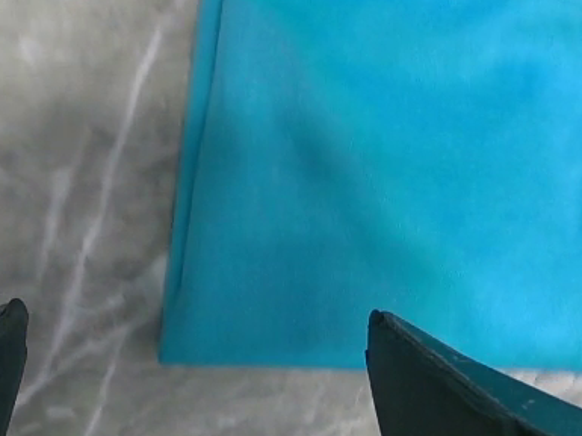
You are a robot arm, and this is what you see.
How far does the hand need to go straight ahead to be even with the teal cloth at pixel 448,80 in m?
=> Around 0.091 metres.
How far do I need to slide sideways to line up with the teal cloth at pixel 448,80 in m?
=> 0.082 metres right.
